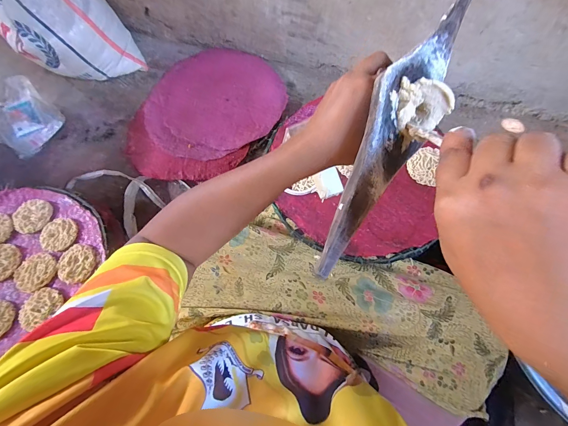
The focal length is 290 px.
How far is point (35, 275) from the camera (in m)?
0.57
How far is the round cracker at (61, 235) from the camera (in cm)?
60.2
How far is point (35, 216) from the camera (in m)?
0.61
